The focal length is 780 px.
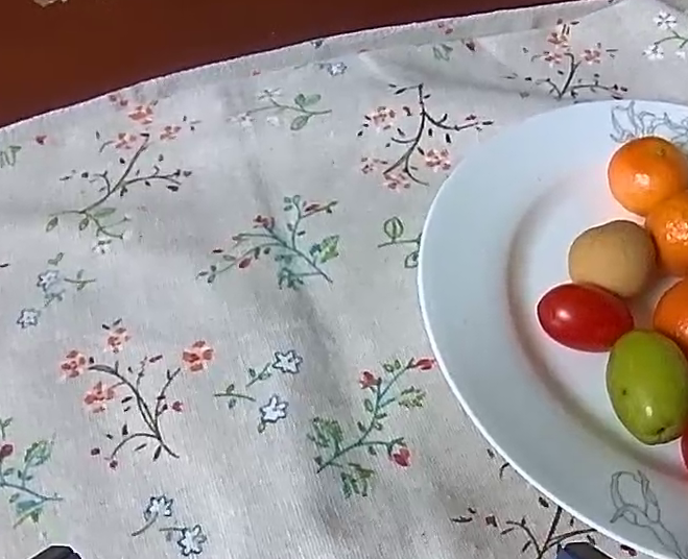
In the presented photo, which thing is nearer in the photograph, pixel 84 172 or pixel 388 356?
pixel 388 356

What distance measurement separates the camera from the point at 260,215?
0.967ft

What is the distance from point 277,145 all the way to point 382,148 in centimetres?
4.2

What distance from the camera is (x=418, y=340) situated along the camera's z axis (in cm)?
25.5

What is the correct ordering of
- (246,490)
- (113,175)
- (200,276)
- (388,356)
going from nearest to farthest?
1. (246,490)
2. (388,356)
3. (200,276)
4. (113,175)

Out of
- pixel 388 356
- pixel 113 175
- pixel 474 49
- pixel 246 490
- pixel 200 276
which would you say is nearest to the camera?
pixel 246 490

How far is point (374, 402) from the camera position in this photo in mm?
241

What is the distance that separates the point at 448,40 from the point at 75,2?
0.556 ft

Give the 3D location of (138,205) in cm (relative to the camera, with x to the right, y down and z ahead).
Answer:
(-8.1, -3.0, 30.2)

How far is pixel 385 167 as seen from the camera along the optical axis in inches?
12.13

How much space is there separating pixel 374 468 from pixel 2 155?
218mm

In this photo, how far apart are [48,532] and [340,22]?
0.25m

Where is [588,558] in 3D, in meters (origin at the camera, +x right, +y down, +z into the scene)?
(0.043, 0.047, 0.124)

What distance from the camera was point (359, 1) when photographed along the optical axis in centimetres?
33.9

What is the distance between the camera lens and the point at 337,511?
0.706 feet

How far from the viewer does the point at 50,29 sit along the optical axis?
301 millimetres

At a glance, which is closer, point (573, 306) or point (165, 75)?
point (573, 306)

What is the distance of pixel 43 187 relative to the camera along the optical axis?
0.31 metres

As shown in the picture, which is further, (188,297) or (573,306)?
(188,297)

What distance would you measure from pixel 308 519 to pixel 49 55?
22.4 cm

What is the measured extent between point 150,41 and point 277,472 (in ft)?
0.66

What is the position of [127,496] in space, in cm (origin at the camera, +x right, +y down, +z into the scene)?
(-6.5, 6.5, 22.3)

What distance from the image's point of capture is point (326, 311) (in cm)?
26.5
